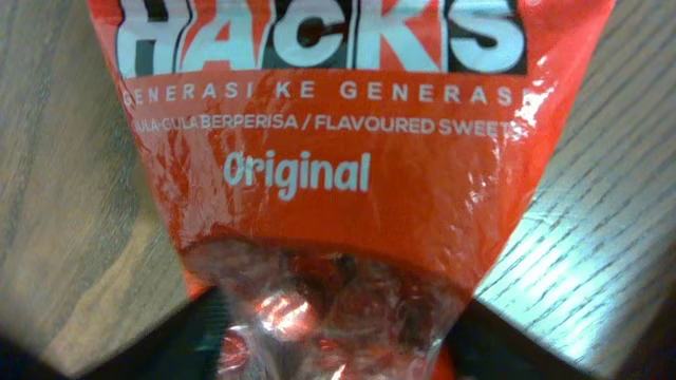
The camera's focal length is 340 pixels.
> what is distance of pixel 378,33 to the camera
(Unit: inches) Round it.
Roughly 3 inches.
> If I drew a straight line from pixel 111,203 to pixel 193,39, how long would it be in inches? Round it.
About 3 inches, straight-line.
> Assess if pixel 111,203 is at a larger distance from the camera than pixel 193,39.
yes
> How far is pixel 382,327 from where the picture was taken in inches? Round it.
Close to 3 inches.
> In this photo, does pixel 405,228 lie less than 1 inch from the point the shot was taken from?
no
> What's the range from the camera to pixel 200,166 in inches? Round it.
3 inches from the camera.
